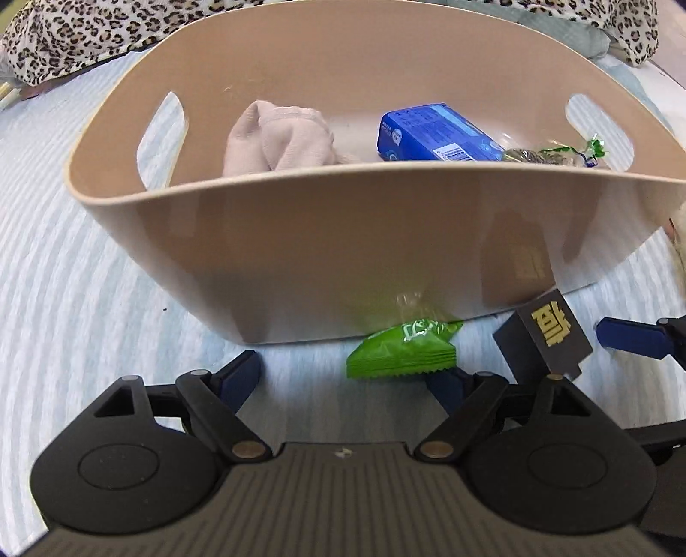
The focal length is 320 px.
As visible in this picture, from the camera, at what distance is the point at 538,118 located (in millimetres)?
221

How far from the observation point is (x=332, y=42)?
18.4 cm

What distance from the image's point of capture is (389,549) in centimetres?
3.5

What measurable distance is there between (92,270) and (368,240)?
0.19m

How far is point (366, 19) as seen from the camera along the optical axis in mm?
173

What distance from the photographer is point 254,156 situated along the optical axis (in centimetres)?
13.6

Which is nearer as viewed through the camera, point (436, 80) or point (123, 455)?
point (123, 455)

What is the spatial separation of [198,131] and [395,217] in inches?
6.57

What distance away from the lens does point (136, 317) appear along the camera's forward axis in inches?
5.99

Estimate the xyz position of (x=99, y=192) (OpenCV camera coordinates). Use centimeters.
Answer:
(-7.6, -2.7, 7.5)

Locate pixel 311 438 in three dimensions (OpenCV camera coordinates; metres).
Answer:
(-0.015, 0.072, 0.130)

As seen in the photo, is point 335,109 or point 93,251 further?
point 335,109

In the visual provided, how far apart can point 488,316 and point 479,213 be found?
10.6cm

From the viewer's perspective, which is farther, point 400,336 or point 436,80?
point 436,80

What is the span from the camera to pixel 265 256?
8.1cm

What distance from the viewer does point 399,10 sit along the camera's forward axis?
0.17m

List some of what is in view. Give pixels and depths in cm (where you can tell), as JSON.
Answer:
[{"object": "block", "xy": [545, 338], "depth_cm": 12.6}, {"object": "blue packet", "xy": [433, 133], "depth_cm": 19.6}, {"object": "pink cloth", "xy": [279, 137], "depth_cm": 12.9}, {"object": "beige bin", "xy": [299, 239], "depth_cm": 7.6}, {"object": "green snack packet", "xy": [403, 351], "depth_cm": 12.1}, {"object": "clear snack bag", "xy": [553, 154]}]

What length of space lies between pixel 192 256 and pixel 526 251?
0.10m
